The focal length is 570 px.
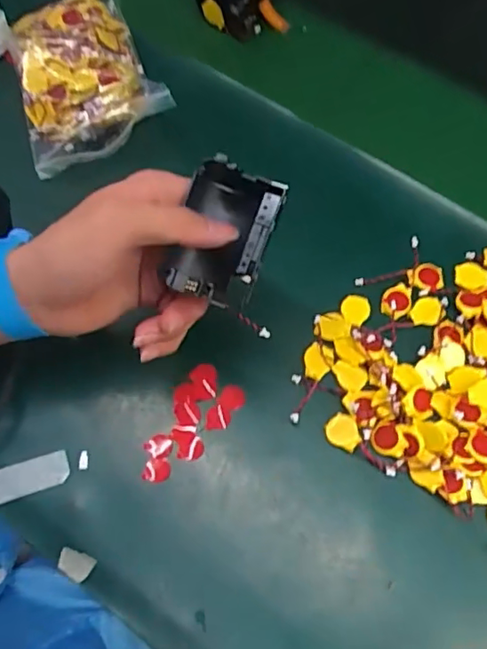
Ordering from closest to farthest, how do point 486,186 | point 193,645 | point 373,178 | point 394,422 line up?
point 193,645 → point 394,422 → point 373,178 → point 486,186

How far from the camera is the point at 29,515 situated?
1.129 feet

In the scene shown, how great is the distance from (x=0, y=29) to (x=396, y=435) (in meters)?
0.456

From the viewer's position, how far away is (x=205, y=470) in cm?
35.8

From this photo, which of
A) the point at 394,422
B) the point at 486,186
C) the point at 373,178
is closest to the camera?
the point at 394,422

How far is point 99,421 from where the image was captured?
1.219 feet

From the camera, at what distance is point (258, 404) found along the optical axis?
0.371m

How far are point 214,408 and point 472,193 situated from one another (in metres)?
0.359

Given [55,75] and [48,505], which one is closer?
[48,505]

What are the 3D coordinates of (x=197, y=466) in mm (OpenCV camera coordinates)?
(-29, 91, 359)

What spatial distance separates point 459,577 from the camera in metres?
0.330

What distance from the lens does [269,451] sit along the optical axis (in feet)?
1.181

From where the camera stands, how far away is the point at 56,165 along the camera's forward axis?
435mm

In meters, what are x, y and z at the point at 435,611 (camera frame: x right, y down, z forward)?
(0.114, 0.170, 0.325)

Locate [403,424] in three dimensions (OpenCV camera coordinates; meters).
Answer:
(0.100, 0.063, 0.350)

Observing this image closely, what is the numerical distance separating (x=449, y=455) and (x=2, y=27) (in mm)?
488

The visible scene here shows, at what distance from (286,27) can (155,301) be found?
0.329 metres

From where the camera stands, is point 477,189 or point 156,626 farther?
point 477,189

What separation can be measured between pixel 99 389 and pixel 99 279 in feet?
0.344

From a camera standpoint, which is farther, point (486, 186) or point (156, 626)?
point (486, 186)

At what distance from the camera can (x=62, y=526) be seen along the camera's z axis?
1.116 feet

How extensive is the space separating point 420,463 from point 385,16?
56.4cm

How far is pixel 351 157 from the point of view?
1.449 feet
